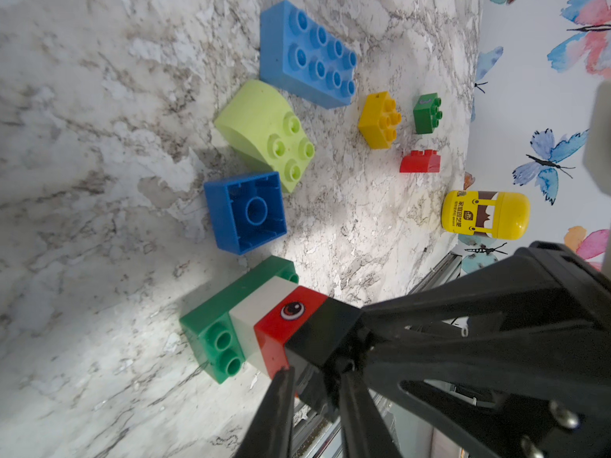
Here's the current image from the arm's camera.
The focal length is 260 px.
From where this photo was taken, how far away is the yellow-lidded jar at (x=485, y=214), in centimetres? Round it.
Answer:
~42 cm
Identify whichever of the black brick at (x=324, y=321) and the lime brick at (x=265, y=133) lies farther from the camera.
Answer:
The lime brick
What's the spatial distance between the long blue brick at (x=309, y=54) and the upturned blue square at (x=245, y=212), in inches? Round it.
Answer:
~4 in
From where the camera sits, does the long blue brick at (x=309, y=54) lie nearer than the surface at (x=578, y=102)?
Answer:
Yes
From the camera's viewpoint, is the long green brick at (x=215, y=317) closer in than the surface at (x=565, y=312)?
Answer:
No
